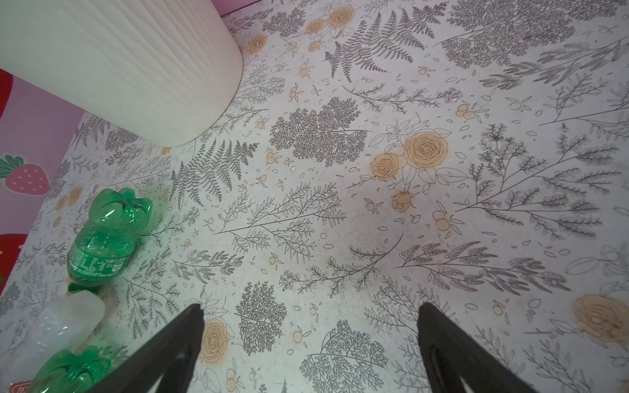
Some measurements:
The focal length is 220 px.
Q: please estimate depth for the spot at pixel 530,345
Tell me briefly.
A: That's 15.3 cm.
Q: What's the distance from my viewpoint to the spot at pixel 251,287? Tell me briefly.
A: Around 23.9 cm.
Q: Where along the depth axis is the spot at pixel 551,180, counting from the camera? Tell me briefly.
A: 17.8 cm or so.
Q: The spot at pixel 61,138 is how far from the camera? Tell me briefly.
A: About 54.0 cm.
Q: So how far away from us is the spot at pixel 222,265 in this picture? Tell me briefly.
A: 26.1 cm or so.
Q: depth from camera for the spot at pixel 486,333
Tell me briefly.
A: Roughly 16.2 cm from the viewpoint.
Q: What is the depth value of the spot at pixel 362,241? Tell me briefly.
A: 21.4 cm or so.
